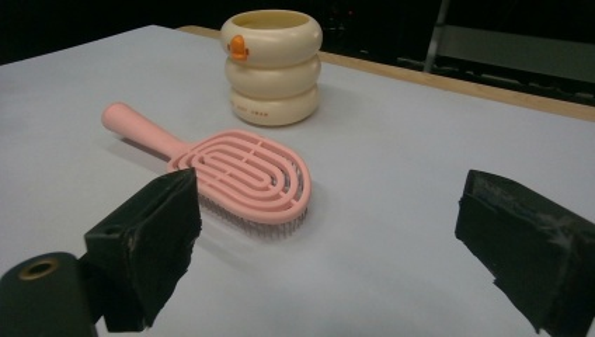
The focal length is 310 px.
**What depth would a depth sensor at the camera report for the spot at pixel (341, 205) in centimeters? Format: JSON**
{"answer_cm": 24.0}

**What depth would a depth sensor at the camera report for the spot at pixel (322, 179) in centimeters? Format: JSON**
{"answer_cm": 26.5}

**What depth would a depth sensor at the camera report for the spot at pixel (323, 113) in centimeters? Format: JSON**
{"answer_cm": 35.5}

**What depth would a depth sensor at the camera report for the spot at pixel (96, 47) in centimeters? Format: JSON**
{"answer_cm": 54.1}

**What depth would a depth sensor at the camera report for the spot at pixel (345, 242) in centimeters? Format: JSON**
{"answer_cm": 21.3}

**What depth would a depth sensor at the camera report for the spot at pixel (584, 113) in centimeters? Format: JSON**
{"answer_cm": 37.8}

